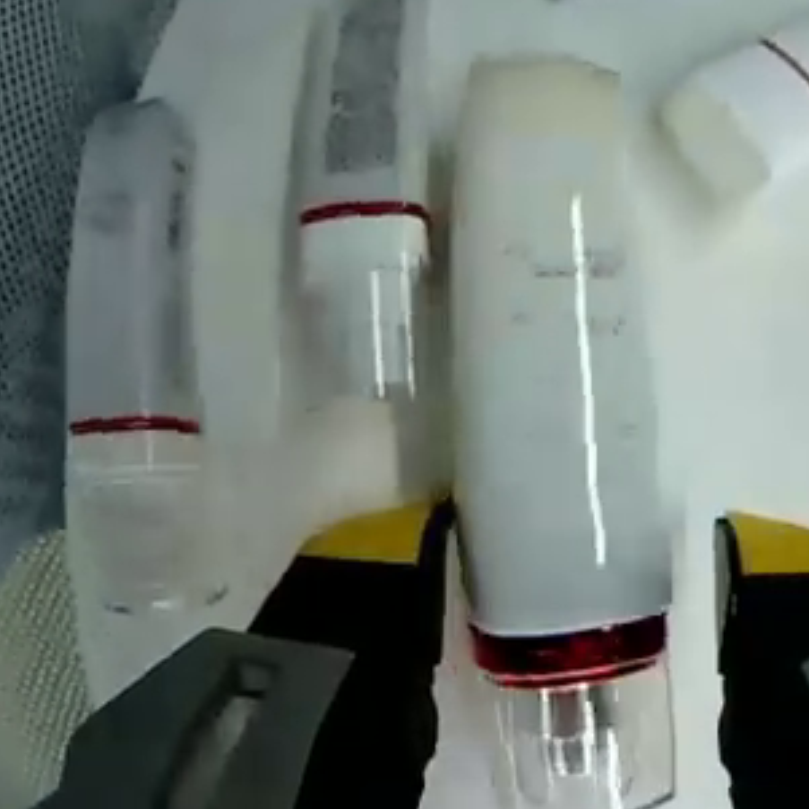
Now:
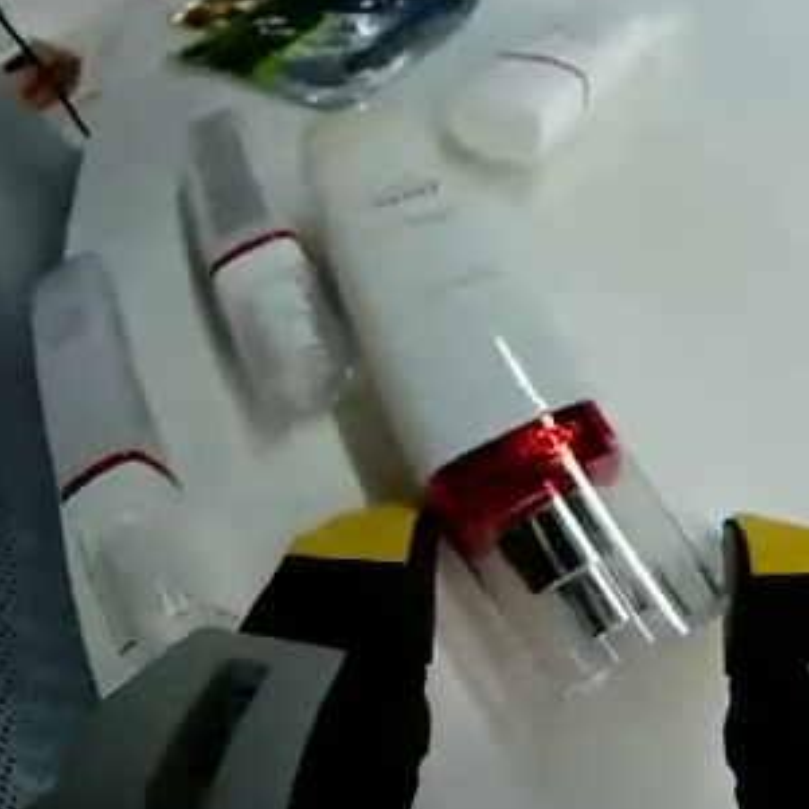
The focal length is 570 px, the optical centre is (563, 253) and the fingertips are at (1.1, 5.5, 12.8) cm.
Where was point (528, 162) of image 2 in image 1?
[734, 195]
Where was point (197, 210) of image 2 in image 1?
[319, 90]
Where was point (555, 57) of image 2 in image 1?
out of view
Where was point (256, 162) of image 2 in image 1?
[410, 65]
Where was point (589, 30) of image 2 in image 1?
out of view
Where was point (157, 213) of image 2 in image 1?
[281, 37]
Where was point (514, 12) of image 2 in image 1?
out of view
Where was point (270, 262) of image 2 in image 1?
[377, 242]
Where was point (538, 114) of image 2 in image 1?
[774, 156]
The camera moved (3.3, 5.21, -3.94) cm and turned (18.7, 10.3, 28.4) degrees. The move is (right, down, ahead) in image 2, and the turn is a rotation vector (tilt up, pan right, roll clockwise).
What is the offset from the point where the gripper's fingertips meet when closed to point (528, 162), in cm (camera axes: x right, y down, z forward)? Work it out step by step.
Same point in image 1: (734, 195)
Lens distortion: small
Corrected for the turn = (734, 195) rotated by (-18.7, -10.3, -28.4) degrees = (629, 327)
Shift in y = 327 - 162 = 165 px
Pixels from centre = 327 - 253 = 74 px
Depth = (focal length * move down - pixels from centre * move ahead) / shift = (570 * 5.21 - 74 * (-3.94)) / 165 = (2969.7 - (-291.56)) / 165 = 3261.26 / 165 = 19.8 cm
Right of the camera = (x - centre x) * depth / focal length = (528 - 563) * 19.8 / 570 = -1.2 cm
Down from the camera = (y - centre y) * depth / focal length = (162 - 253) * 19.8 / 570 = -3.2 cm
Offset = (right, down, depth) - fingertips = (-1.2, -3.2, 19.8) - (1.1, 5.5, 12.8) = (-2.3, -8.7, 7.0) cm
Between the fingers? no
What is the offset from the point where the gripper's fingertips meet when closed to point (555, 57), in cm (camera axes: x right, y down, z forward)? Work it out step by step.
Same point in image 1: out of view, so can't triangulate
Estimated depth ≈ 21.0 cm
Right of the camera ≈ -0.3 cm
Down from the camera ≈ -7.5 cm
Offset = (right, down, depth) - fingertips = (-0.3, -7.5, 21.0) - (1.1, 5.5, 12.8) = (-1.4, -13.0, 8.2) cm
Between the fingers? no
